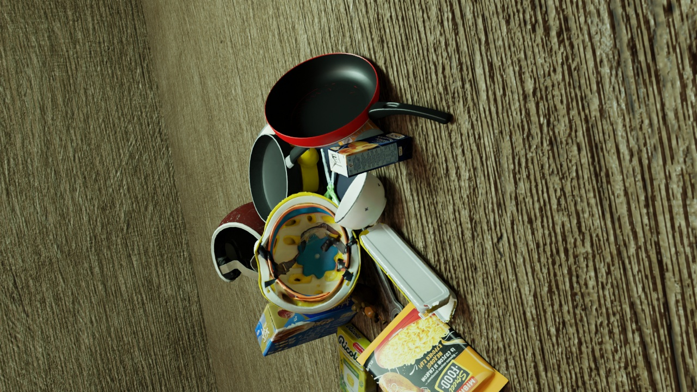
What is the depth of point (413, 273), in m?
0.821
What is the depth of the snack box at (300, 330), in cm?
111.8
